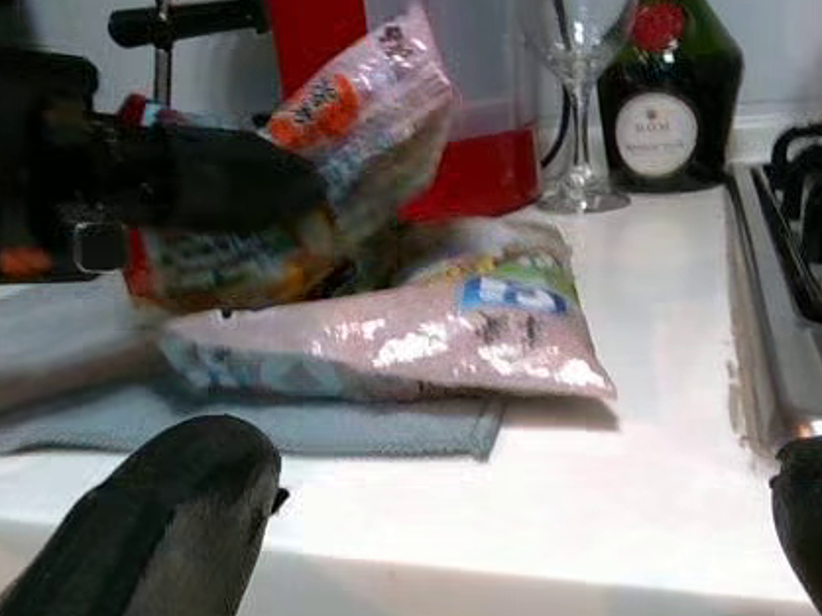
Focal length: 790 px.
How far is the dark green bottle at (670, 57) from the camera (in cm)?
54.0
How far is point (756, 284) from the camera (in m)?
0.28
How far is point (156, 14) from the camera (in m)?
0.58
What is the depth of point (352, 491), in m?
0.19
